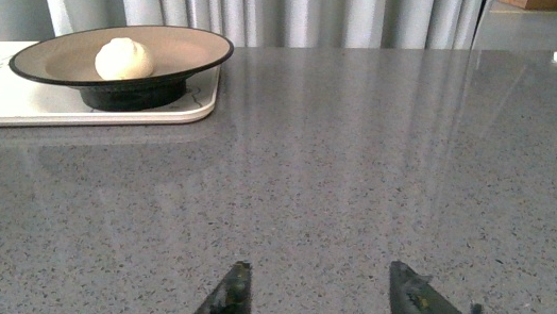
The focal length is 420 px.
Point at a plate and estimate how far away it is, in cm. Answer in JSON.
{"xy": [184, 51], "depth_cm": 51.2}
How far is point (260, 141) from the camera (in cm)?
38.7
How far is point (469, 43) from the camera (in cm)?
68.8
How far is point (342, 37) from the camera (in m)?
0.70
